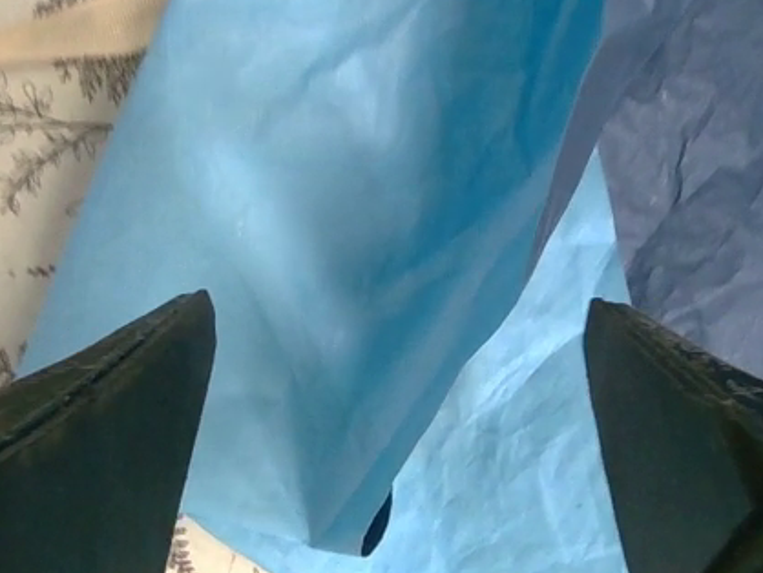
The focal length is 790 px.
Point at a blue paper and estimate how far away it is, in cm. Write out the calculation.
Location: (322, 185)
Edge pixels: (157, 40), (544, 197)
Span in pixels = √((544 - 157)² + (197 - 40)²) = 418 px
Actual span ≈ 11.3 cm
Depth = focal length · actual span / span in pixels = 790 · 11.3 / 418 = 21.4 cm
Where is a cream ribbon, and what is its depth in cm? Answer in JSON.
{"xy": [106, 26], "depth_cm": 20.9}
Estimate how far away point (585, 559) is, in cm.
20.9
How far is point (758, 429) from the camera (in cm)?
8.3
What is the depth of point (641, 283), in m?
0.238
